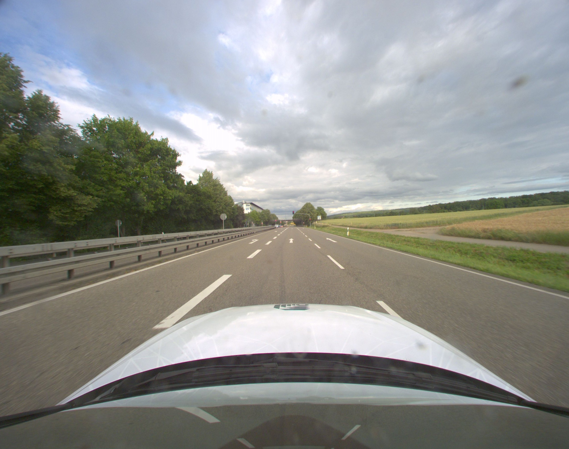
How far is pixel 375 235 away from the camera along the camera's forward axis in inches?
957

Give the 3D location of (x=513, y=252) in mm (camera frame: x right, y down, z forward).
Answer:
(10369, 1346, 9810)

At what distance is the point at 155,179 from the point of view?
2374 centimetres

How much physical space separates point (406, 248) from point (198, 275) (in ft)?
34.1

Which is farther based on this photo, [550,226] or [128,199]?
[128,199]

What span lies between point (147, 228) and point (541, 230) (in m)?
36.2

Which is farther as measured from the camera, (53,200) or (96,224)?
(96,224)

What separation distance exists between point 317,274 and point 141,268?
625 centimetres

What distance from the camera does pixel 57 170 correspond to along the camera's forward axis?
567 inches

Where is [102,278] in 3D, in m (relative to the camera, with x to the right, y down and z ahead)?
(-5.33, 1.55, 6.11)

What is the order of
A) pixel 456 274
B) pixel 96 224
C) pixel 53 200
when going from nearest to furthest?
pixel 456 274
pixel 53 200
pixel 96 224

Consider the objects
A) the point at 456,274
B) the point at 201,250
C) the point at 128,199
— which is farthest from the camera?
the point at 128,199

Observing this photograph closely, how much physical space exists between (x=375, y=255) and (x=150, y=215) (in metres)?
25.9

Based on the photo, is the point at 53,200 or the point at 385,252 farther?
the point at 53,200

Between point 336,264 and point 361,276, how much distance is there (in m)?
1.68

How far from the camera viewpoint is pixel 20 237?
14.1m

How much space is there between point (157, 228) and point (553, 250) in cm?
3502

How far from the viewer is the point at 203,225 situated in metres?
43.4

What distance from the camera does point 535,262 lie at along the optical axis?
867 cm

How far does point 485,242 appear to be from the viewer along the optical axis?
44.9ft

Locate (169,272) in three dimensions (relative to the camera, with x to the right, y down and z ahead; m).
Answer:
(-3.87, 1.59, 6.92)

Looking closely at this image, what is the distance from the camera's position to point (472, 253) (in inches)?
444

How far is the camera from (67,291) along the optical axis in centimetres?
501
